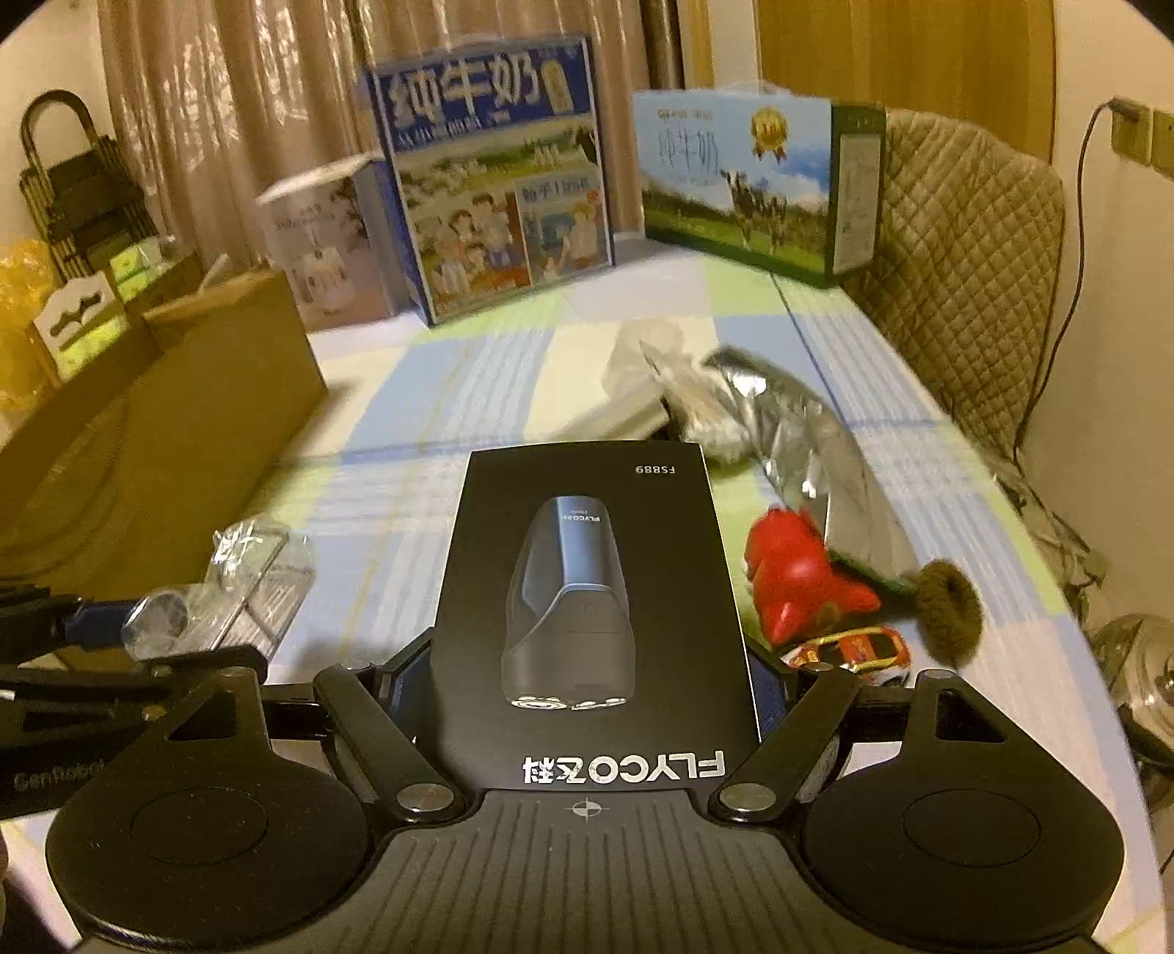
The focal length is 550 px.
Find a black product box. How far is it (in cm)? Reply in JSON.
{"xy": [588, 654], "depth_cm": 11.3}
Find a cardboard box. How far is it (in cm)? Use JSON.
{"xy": [768, 180], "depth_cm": 46.8}
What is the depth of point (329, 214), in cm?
47.0
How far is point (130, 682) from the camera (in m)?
0.10
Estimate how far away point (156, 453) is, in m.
0.27
